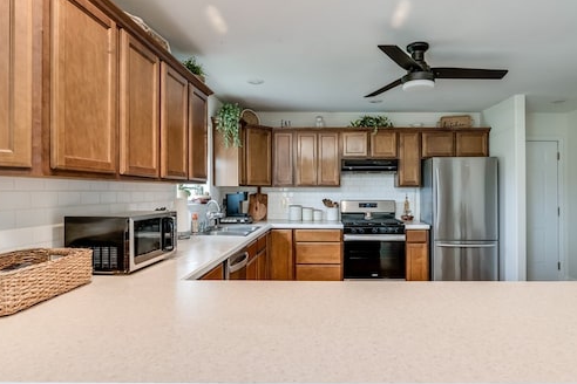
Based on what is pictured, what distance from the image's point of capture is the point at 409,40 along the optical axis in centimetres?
237

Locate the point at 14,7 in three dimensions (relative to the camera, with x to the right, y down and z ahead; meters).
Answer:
(-0.83, -0.57, 1.17)

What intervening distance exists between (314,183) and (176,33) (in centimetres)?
255

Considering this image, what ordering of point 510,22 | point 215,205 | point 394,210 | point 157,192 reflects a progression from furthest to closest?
point 394,210, point 215,205, point 157,192, point 510,22

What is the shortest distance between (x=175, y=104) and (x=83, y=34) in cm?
83

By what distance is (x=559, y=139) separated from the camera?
4511 millimetres

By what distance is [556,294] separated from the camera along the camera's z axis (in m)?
1.20

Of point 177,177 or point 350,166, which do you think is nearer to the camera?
point 177,177

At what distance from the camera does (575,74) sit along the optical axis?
296 centimetres

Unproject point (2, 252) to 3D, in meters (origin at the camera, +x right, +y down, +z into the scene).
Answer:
(-1.10, 0.23, 1.49)

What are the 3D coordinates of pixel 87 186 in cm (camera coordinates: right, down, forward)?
(-107, -3, 201)

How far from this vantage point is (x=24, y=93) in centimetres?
117

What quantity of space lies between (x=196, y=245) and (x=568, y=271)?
4962 mm

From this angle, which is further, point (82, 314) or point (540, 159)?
point (540, 159)

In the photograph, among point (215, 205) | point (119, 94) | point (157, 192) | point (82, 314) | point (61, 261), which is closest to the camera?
point (82, 314)

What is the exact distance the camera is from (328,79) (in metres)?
3.31

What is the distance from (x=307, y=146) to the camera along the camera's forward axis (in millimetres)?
4526

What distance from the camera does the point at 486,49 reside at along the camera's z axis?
8.15 feet

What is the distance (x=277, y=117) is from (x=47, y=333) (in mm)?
4155

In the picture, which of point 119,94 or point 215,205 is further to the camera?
point 215,205

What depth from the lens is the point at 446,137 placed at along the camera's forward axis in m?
4.36

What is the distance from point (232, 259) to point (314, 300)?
4.43 ft

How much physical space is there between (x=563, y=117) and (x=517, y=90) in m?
1.69
